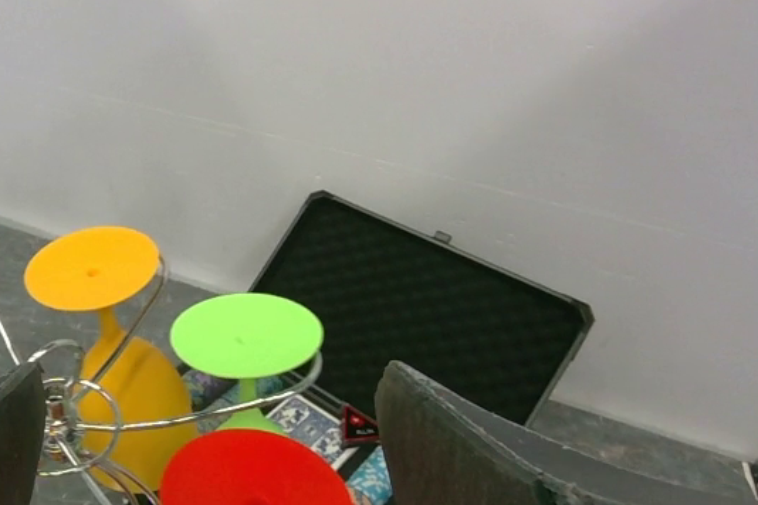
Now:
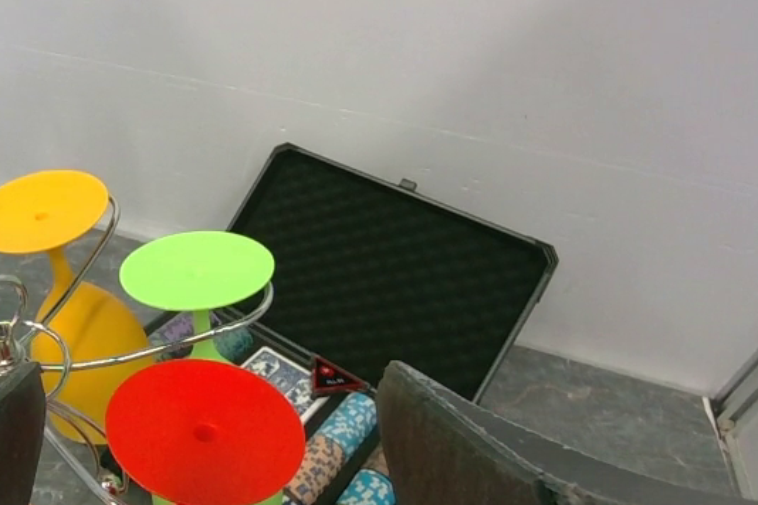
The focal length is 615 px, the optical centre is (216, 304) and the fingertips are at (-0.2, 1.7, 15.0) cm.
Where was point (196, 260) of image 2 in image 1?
[246, 325]
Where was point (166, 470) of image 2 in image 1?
out of view
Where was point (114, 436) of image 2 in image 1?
out of view
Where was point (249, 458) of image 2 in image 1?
out of view
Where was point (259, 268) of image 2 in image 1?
[308, 336]
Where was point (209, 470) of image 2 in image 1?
out of view
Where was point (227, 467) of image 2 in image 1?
out of view
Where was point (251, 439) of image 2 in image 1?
out of view
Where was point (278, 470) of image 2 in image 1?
out of view
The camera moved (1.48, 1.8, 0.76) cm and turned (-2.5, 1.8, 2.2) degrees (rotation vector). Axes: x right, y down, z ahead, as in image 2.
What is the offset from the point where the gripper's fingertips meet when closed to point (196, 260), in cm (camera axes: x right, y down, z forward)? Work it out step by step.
Same point in image 1: (246, 325)
Lens distortion: small
Corrected for the turn = (246, 325) rotated by (2.5, -1.8, -2.2) degrees = (227, 297)
Disparity in y = 297 − 260 = 37 px
Pixels from centre = 297 − 304 = -7 px
Depth = (focal length × move down − pixels from centre × move ahead) ÷ disparity = (615 × 1.8 − (-7) × 0.76) ÷ 37 = (1107 − (-5.32)) ÷ 37 = 1112.32 ÷ 37 = 30.1 cm
Right of the camera = (x − centre x) × depth ÷ focal length = (196 − 216) × 30.1 ÷ 615 = -1.0 cm
Down from the camera = (y − centre y) × depth ÷ focal length = (260 − 304) × 30.1 ÷ 615 = -2.2 cm
Offset = (right, down, depth) − fingertips = (-1.0, -2.2, 30.1) − (-0.2, 1.7, 15.0) = (-0.8, -3.9, 15.1) cm
Is that point where the fingertips would close? no
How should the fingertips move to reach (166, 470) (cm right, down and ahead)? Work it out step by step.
Same point in image 1: out of view, so can't triangulate
Estimated depth ≈ 21.4 cm
Right of the camera = (x − centre x) × depth ÷ focal length = (166 − 216) × 21.4 ÷ 615 = -1.7 cm
Down from the camera = (y − centre y) × depth ÷ focal length = (470 − 304) × 21.4 ÷ 615 = 5.8 cm
Offset = (right, down, depth) − fingertips = (-1.7, 5.8, 21.4) − (-0.2, 1.7, 15.0) = (-1.5, 4.1, 6.4) cm
Is that point where the fingertips would close? no
